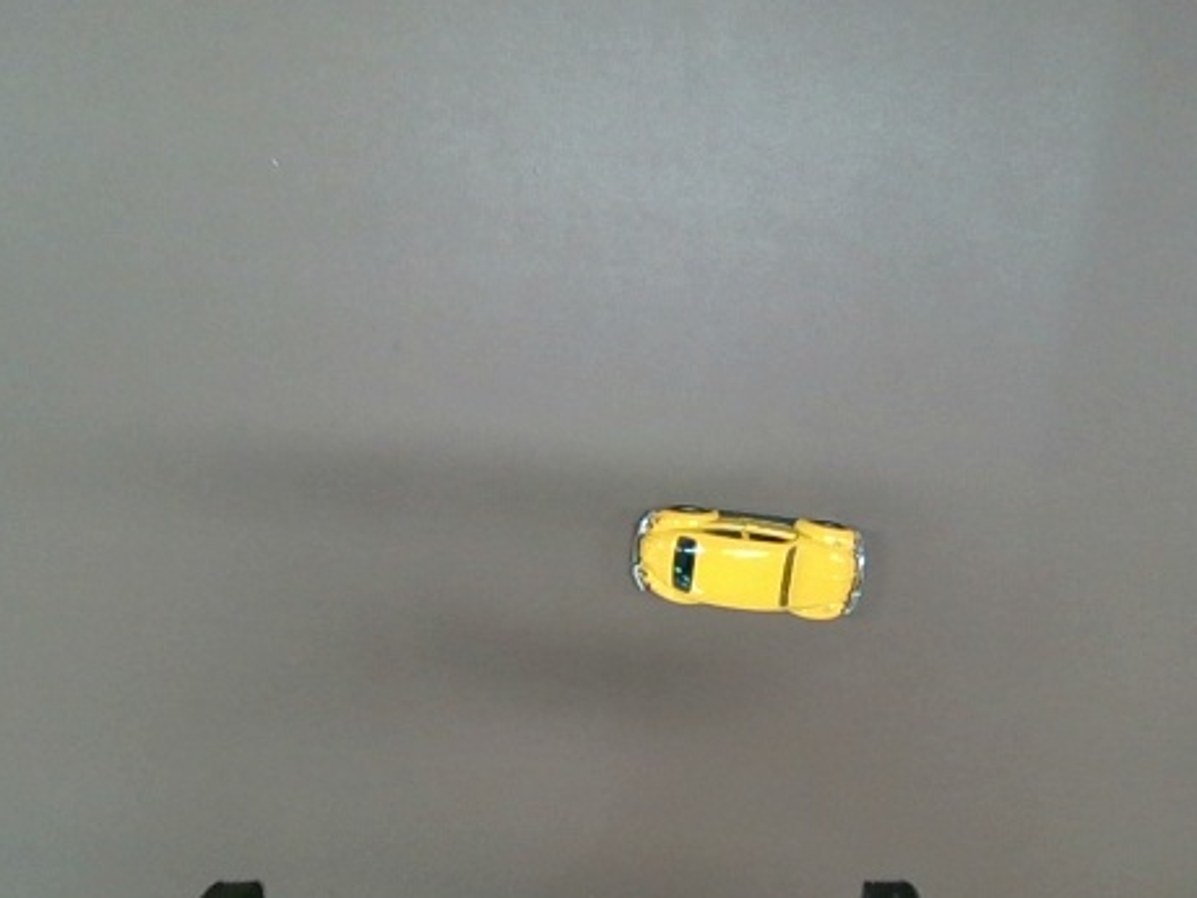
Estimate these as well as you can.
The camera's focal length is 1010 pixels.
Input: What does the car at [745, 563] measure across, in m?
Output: Around 0.045 metres
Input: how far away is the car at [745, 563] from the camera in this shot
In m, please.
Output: Around 0.477 metres
